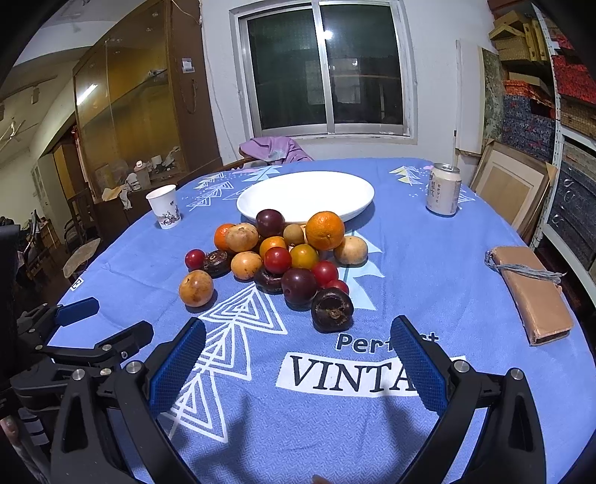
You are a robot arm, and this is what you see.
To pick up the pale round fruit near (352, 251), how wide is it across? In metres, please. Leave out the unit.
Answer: 0.043
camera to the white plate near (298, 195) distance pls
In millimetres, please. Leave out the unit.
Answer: 478
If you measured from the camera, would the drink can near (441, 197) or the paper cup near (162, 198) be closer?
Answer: drink can
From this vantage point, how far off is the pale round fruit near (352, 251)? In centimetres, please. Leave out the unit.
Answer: 27.6
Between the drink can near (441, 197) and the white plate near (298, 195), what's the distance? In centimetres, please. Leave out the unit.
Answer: 29.0
